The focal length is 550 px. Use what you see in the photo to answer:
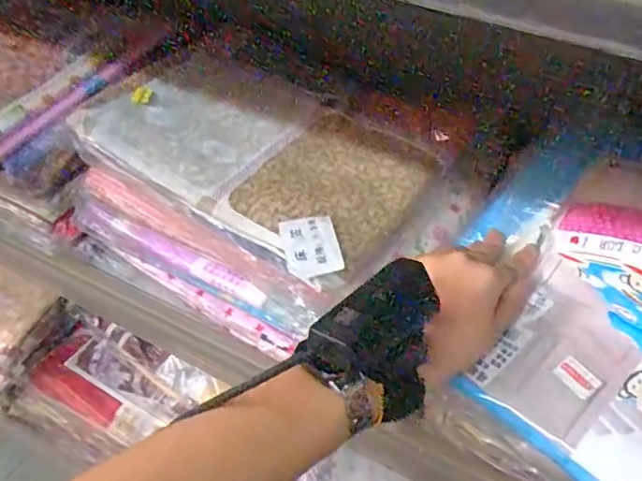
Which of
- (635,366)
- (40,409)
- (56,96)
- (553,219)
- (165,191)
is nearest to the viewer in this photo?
(635,366)

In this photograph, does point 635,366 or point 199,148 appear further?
point 199,148

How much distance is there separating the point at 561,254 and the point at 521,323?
0.061 meters

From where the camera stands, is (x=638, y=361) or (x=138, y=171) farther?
(x=138, y=171)

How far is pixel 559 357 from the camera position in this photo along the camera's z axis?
33.2cm

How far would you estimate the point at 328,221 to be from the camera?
16.25 inches

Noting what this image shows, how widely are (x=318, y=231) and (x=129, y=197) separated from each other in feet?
0.627

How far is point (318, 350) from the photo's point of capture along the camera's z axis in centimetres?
27.6

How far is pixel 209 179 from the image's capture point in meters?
0.457

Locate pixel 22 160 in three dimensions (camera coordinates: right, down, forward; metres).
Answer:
(-0.266, -0.071, 0.488)

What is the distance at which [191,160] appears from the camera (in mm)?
470

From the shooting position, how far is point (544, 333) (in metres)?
0.344

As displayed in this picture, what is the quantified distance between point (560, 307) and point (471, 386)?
3.06 inches

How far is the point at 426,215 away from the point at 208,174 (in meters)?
0.185

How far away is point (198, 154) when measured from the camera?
473mm

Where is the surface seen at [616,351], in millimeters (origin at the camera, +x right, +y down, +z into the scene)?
(174, 65, 323)

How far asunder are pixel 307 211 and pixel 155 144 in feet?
0.523

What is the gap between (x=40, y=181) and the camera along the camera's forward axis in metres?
0.520

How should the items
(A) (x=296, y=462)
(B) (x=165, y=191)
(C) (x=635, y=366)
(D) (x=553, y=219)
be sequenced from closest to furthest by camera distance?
(A) (x=296, y=462)
(C) (x=635, y=366)
(D) (x=553, y=219)
(B) (x=165, y=191)

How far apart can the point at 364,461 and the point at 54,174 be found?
0.408m

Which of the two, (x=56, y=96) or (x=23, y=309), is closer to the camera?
(x=56, y=96)

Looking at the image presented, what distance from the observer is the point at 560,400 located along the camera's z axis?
318mm

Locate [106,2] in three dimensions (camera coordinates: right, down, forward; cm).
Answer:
(-22.0, -24.4, 56.2)
